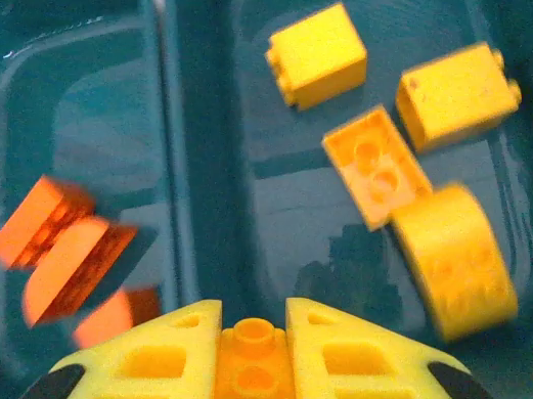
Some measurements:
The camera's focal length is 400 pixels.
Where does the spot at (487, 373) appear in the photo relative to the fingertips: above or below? below
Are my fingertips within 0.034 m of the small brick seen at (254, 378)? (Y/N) Y
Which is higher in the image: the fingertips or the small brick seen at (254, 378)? the fingertips
